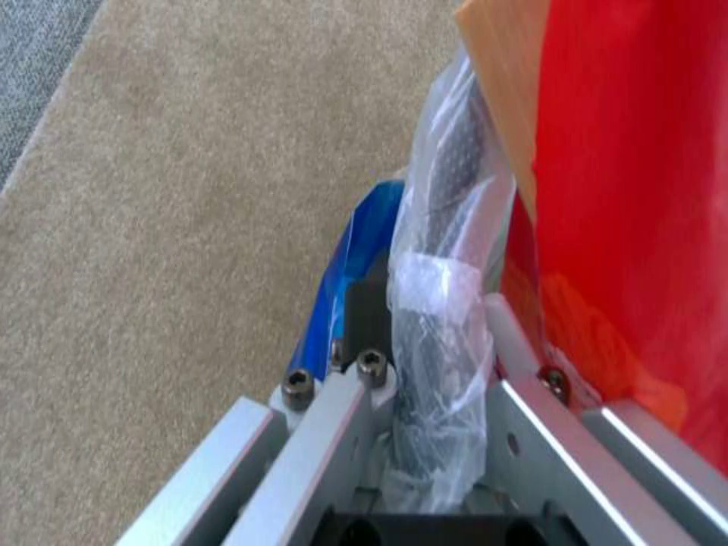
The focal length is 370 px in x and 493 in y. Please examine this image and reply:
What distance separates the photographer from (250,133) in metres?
0.425

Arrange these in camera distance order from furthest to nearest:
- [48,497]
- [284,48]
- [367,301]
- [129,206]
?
[284,48], [129,206], [48,497], [367,301]

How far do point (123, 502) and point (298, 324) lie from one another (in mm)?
188

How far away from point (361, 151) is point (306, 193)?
81 mm

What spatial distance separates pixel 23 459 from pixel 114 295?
121 millimetres

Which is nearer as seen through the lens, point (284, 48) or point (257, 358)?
point (257, 358)

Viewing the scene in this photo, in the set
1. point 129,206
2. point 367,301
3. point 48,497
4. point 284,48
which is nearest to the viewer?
point 367,301

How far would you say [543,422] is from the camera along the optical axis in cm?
7.5

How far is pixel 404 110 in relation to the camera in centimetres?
47.6

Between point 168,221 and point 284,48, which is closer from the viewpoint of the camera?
point 168,221

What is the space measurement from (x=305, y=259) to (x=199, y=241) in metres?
0.111

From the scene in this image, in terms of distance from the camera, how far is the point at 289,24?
47.4 centimetres

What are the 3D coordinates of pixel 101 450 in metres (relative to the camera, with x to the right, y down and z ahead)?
(-0.228, 0.115, 0.321)

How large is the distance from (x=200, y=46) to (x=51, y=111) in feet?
0.535

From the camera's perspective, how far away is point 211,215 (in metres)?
0.392

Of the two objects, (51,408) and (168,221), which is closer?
(51,408)

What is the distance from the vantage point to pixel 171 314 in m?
0.360

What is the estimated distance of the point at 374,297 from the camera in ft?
0.396

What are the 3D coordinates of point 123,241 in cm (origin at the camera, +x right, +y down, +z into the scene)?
(-23.9, -2.6, 36.8)

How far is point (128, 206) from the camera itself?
0.378 m

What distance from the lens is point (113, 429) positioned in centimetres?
32.6

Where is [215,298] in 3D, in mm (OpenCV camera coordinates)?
(-147, 17, 372)

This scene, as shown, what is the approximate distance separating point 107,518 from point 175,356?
0.112m
